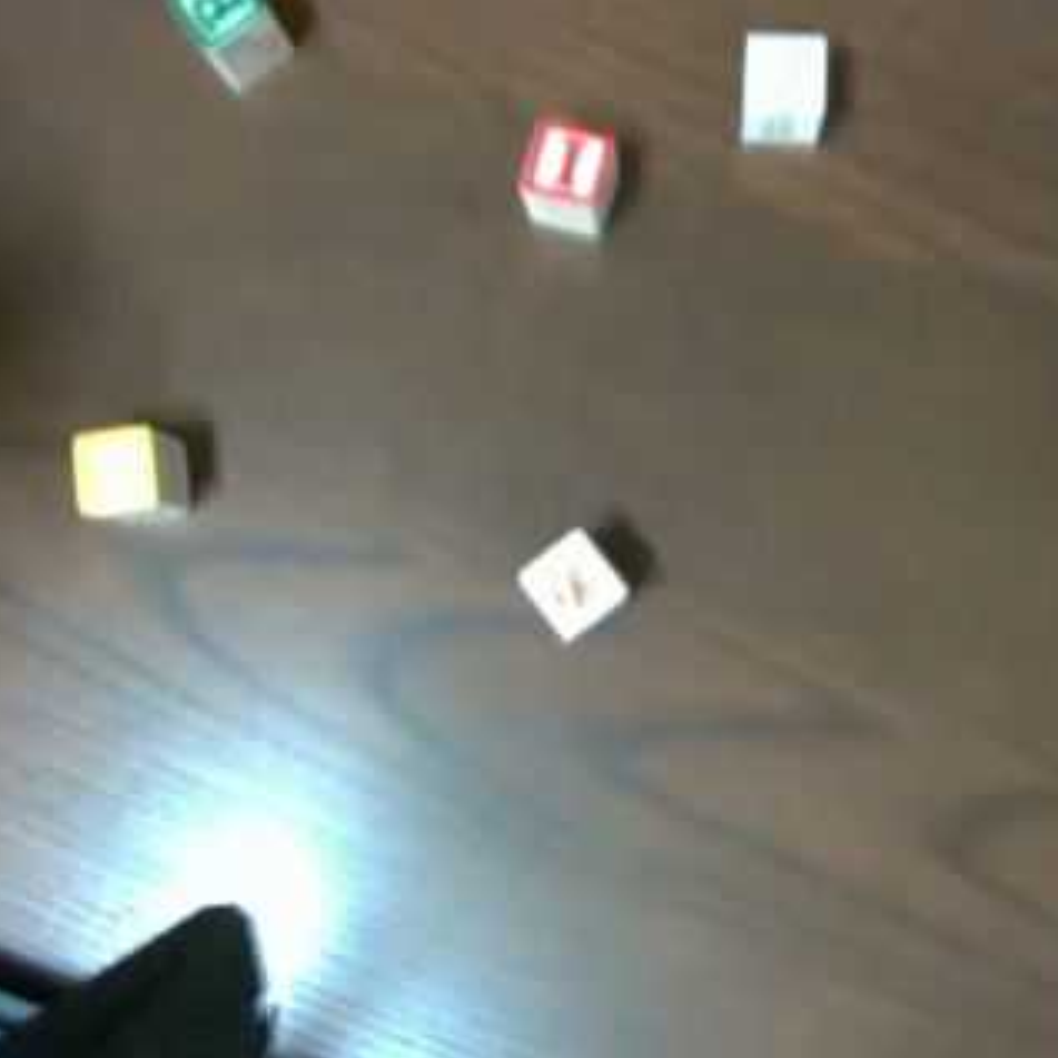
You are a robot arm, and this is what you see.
Prompt: gripper aperture needed for the block at (569, 178)? Use inches. Tell me briefly.
Response: The width across the block at (569, 178) works out to 1.3 inches.

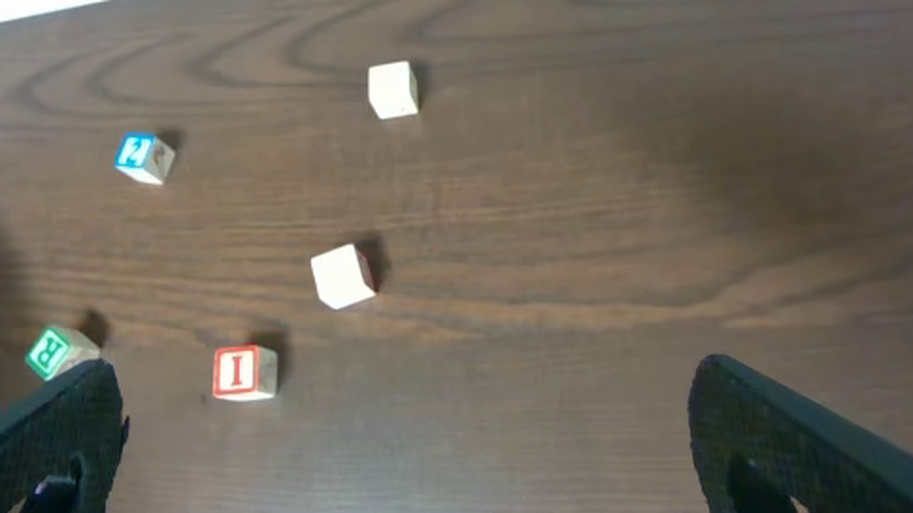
Prompt: gripper aperture needed for the cube at (340, 266)? Use inches. Tell me briefly.
Response: The width across the cube at (340, 266) works out to 1.4 inches.

